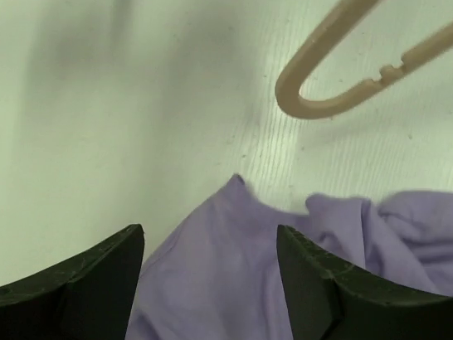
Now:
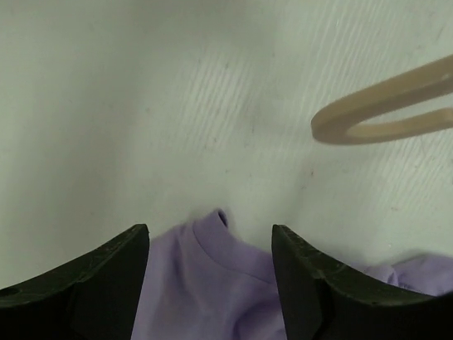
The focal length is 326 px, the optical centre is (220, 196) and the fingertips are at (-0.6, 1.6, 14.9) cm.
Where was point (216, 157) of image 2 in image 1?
[235, 148]
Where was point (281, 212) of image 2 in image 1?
[286, 179]
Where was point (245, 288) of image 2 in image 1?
[268, 241]
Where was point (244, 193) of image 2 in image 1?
[258, 168]
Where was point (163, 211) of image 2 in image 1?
[201, 189]
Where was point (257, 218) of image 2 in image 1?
[270, 185]
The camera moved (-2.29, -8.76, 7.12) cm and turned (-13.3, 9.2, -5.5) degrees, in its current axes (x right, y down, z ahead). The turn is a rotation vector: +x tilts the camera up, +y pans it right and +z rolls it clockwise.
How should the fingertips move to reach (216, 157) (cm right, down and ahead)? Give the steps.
Same point in image 1: (235, 148)
Lens distortion: small
Corrected for the turn = (235, 148) rotated by (13.3, -9.2, 5.5) degrees = (190, 65)
Parallax in y = 65 − 157 = -92 px
Pixels from centre = 65 − 196 = -131 px
Depth = (focal length × move down − pixels from centre × move ahead) ÷ parallax = (326 × (-8.76) − (-131) × 7.12) ÷ (-92) = (-2855.76 − (-932.72)) ÷ (-92) = -1923.04 ÷ (-92) = 20.9 cm
Right of the camera = (x − centre x) × depth ÷ focal length = (216 − 220) × 20.9 ÷ 326 = -0.3 cm
Down from the camera = (y − centre y) × depth ÷ focal length = (157 − 196) × 20.9 ÷ 326 = -2.5 cm
Offset = (right, down, depth) − fingertips = (-0.3, -2.5, 20.9) − (-0.6, 1.6, 14.9) = (0.3, -4.1, 6.0) cm
If I closed now, would that point be between the fingertips? no
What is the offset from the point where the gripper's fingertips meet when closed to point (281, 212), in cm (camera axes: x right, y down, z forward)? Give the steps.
Same point in image 1: (286, 179)
Lens distortion: small
Corrected for the turn = (286, 179) rotated by (13.3, -9.2, 5.5) degrees = (239, 106)
Parallax in y = 106 − 212 = -106 px
Pixels from centre = 106 − 196 = -90 px
Depth = (focal length × move down − pixels from centre × move ahead) ÷ parallax = (326 × (-8.76) − (-90) × 7.12) ÷ (-106) = (-2855.76 − (-640.8)) ÷ (-106) = -2214.96 ÷ (-106) = 20.9 cm
Right of the camera = (x − centre x) × depth ÷ focal length = (281 − 220) × 20.9 ÷ 326 = 3.9 cm
Down from the camera = (y − centre y) × depth ÷ focal length = (212 − 196) × 20.9 ÷ 326 = 1.0 cm
Offset = (right, down, depth) − fingertips = (3.9, 1.0, 20.9) − (-0.6, 1.6, 14.9) = (4.5, -0.6, 6.0) cm
If I closed now, would that point be between the fingertips? no
